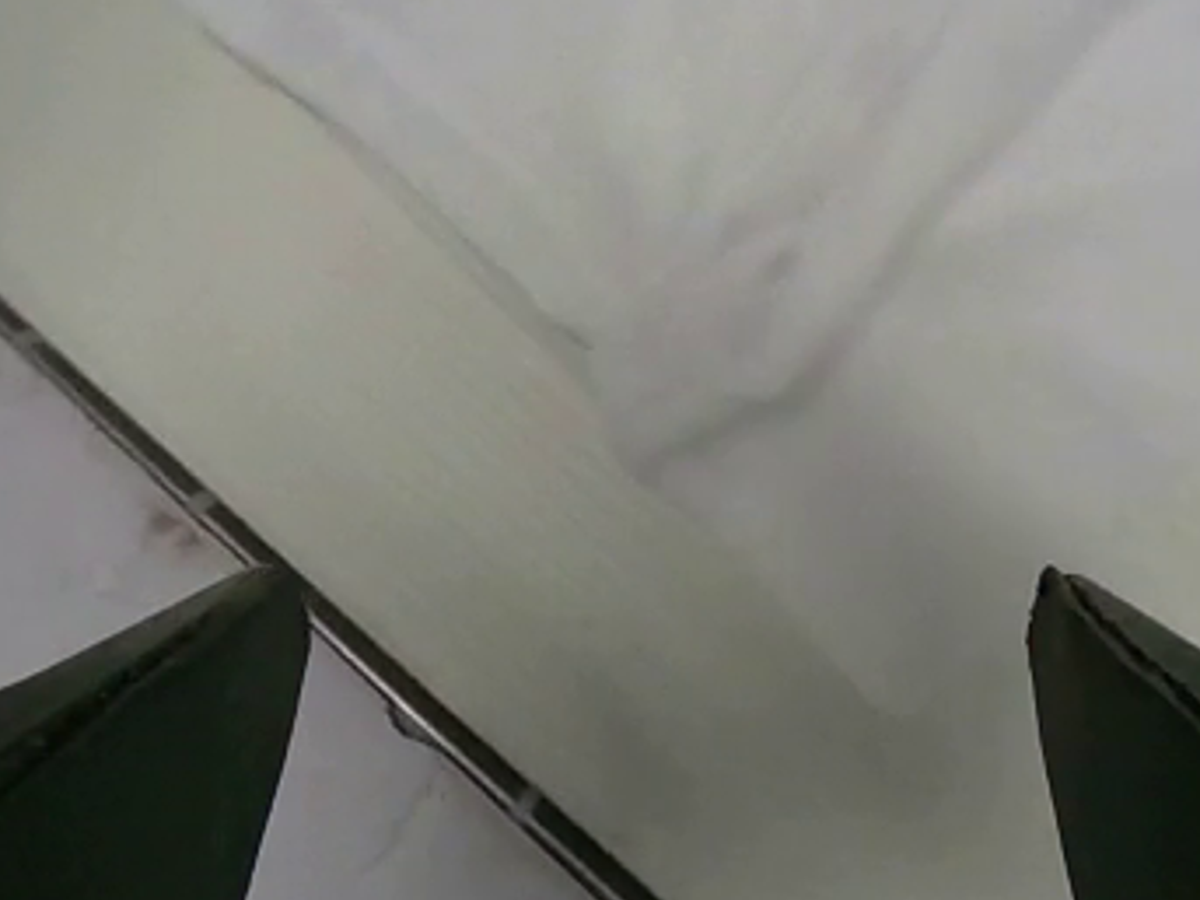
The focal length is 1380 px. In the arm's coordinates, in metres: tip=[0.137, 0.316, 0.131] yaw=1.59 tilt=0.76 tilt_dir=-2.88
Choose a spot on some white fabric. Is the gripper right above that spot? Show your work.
White fabric: at (942, 15)
Spot straight below the gripper: (829, 446)
Gap right in the image ≈ 0.020 m
Gap up in the image ≈ 0.079 m
Image right, in the arm's axes = (cos(yaw), sin(yaw)) = (cos(1.59), sin(1.59)) = (-0.019, 1.000)
Image up, in the arm's axes = (-sin(yaw), cos(yaw)) = (-1.000, -0.019)
Move = gap right × image right + gap up × image up = 0.020 × (-0.019, 1.000) + 0.079 × (-1.000, -0.019) = (-0.079, 0.018) m
Goal = tip + move = (0.137, 0.316) + (-0.079, 0.018) = (0.058, 0.334) m
Length of the move = √((-0.079)² + 0.018²) = 0.081 m
Lined up (within 0.02 m)? 0.081 ≥ 0.02, so no
